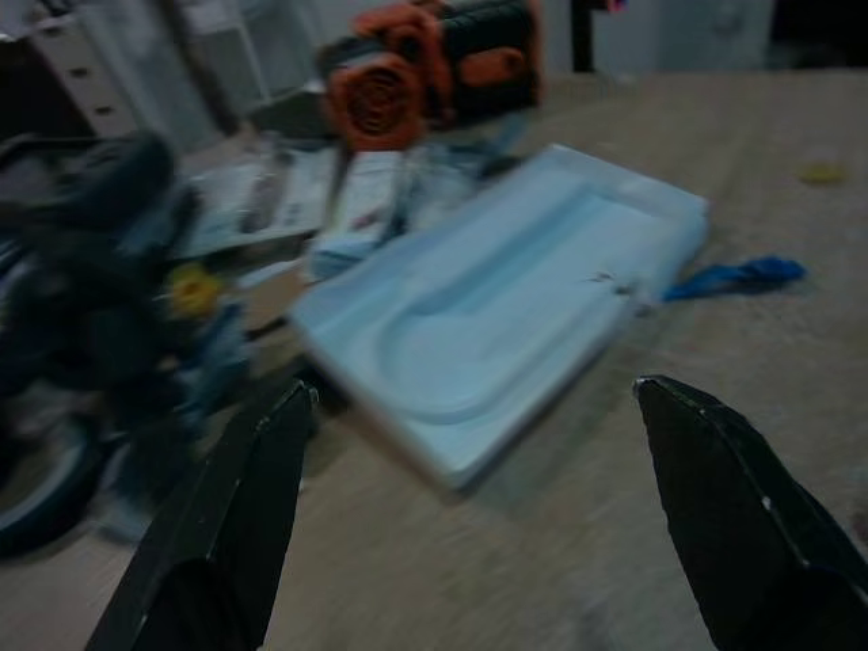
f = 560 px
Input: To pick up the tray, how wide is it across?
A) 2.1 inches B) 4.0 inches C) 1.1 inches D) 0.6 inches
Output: B
